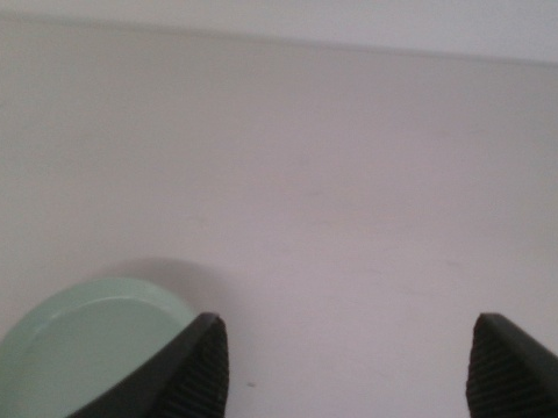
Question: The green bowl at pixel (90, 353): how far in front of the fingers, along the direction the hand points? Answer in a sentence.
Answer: The green bowl at pixel (90, 353) lies ahead of the gripper tips, along the gripper axis, by 26.4 centimeters.

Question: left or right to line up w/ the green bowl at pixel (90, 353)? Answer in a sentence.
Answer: With respect to the fingers, the green bowl at pixel (90, 353) is located on the left.

